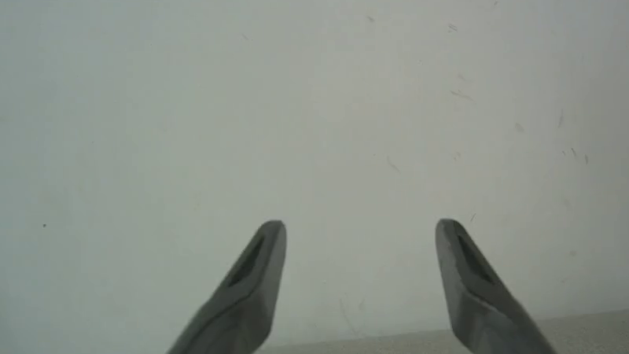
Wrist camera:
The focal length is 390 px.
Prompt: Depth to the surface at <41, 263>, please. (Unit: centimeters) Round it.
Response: In this image, the depth of the surface at <41, 263> is roughly 74 cm.

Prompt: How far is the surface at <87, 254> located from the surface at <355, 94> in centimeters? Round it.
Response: As the crow flies, the surface at <87, 254> to the surface at <355, 94> is 53 cm.

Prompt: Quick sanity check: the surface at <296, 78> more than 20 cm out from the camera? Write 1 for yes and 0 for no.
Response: 1

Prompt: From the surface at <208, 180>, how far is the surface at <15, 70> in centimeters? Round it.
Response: The surface at <15, 70> lies at a distance from the surface at <208, 180> of about 36 cm.

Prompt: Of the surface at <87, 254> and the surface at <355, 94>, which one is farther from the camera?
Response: Depth comparison of the surface at <355, 94> and the surface at <87, 254>: the farther is the surface at <87, 254>.

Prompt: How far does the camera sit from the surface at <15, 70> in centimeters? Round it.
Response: The surface at <15, 70> sits 67 cm from the camera.

